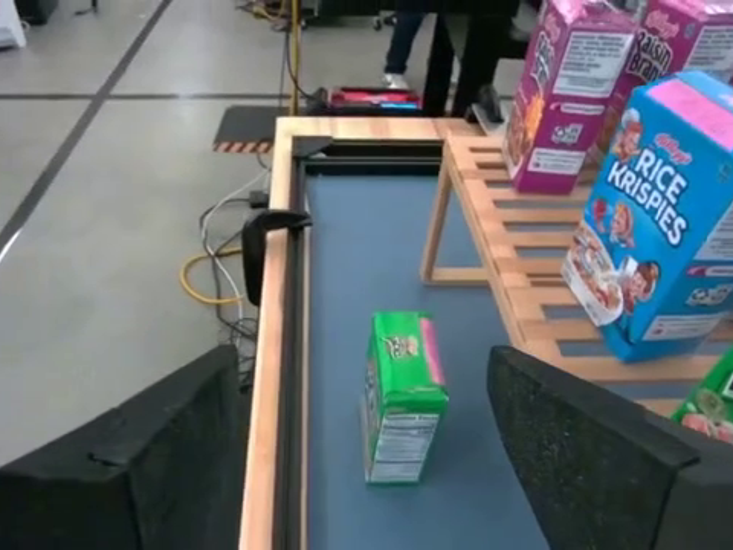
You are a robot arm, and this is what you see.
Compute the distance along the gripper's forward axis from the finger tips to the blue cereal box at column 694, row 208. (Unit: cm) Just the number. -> 10.5
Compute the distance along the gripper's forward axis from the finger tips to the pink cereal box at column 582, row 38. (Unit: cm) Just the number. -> 22.8
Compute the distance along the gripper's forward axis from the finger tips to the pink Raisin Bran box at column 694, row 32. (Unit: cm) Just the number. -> 24.1
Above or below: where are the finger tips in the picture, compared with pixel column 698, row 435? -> above
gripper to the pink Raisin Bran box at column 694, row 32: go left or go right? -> right
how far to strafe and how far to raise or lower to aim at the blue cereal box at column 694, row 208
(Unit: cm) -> right 14.4, up 1.4
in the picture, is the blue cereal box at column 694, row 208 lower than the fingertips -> no
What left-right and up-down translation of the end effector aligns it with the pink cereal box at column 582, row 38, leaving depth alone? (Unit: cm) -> right 14.5, up 9.1
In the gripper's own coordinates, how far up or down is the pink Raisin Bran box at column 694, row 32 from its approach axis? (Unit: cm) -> up 9.6
